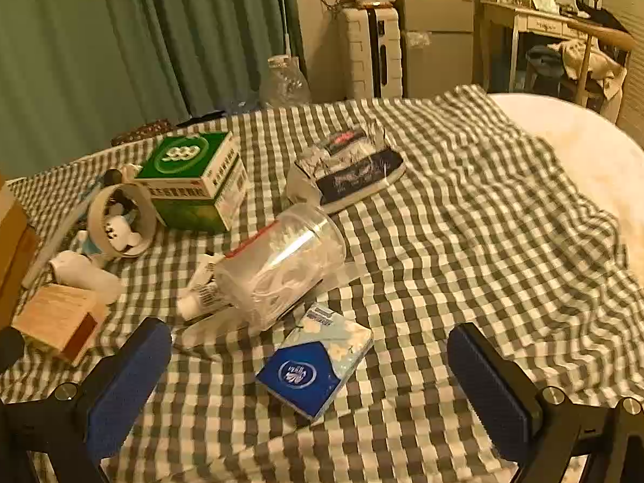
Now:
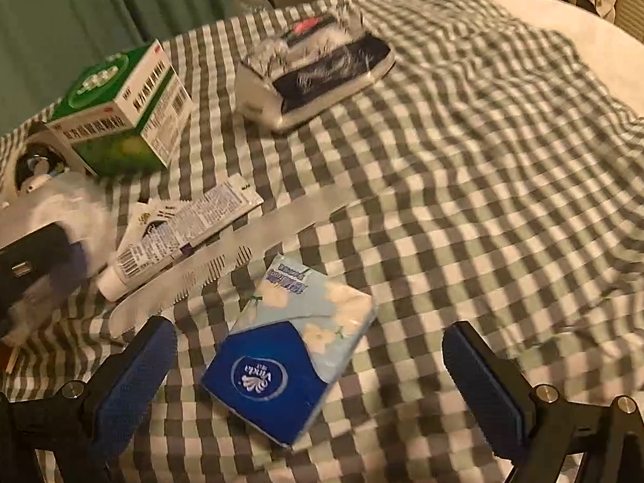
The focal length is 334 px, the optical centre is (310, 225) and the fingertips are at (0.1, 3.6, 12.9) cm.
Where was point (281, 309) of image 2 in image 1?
[315, 334]
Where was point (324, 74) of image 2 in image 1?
[353, 178]
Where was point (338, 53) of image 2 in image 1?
[365, 162]
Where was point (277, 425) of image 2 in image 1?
[307, 404]
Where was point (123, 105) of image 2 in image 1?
[207, 182]
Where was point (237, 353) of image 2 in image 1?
[284, 359]
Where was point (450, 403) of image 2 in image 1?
[417, 399]
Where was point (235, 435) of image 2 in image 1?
[272, 417]
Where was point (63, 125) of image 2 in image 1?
[150, 183]
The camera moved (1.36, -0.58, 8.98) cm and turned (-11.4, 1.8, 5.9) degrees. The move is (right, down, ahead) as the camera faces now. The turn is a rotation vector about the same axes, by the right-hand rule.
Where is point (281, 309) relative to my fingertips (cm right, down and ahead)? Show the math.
Same point in image 1: (315, 334)
Lens distortion: too large to triangulate
Depth by eye ≈ 13.5 cm
Right of the camera = (x - centre x) × depth / focal length = (281 - 310) × 13.5 / 334 = -1.2 cm
Down from the camera = (y - centre y) × depth / focal length = (309 - 225) × 13.5 / 334 = 3.4 cm
From the fingertips = (right, down, depth) - fingertips = (-1.2, 3.4, 13.5) - (0.1, 3.6, 12.9) = (-1.3, -0.2, 0.6) cm
Between the fingers? maybe
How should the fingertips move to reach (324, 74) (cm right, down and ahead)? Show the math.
Same point in image 1: (353, 178)
Lens distortion: too large to triangulate
Depth by eye ≈ 21.6 cm
Right of the camera ≈ 0.9 cm
Down from the camera ≈ -10.6 cm
From the fingertips = (right, down, depth) - fingertips = (0.9, -10.6, 21.6) - (0.1, 3.6, 12.9) = (0.8, -14.2, 8.7) cm
Between the fingers? no
